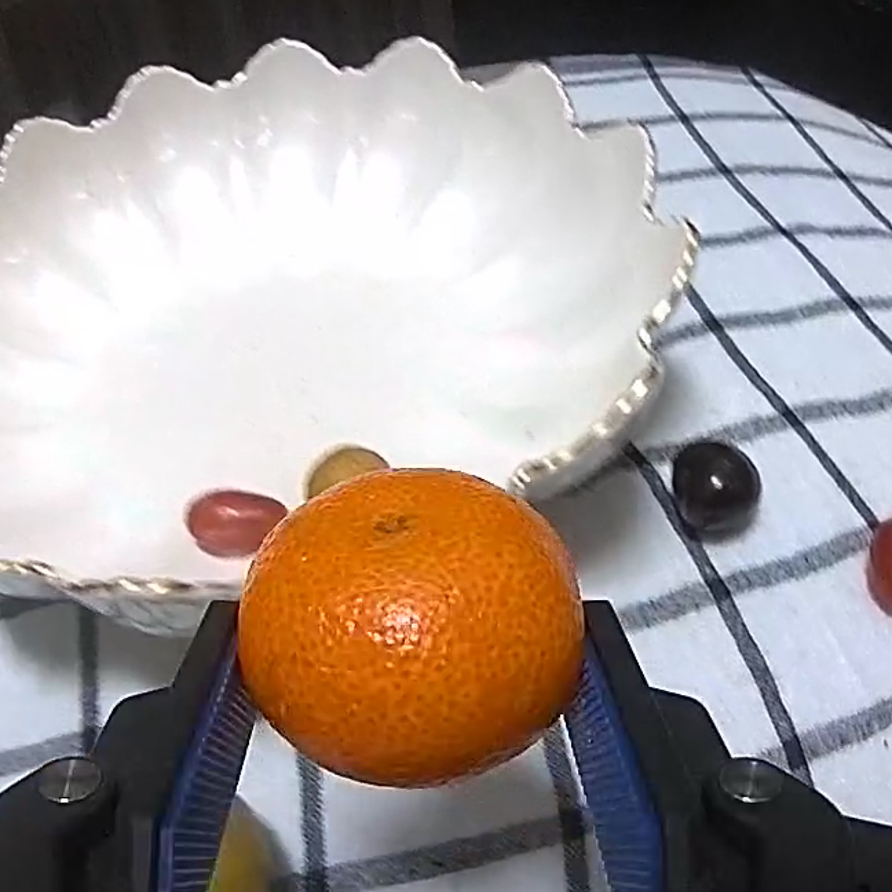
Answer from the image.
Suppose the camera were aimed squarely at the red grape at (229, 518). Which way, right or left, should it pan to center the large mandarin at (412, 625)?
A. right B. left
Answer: A
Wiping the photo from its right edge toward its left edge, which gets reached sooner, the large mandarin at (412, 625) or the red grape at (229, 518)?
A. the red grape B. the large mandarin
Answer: B
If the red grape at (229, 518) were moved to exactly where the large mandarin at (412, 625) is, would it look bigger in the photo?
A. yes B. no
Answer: A
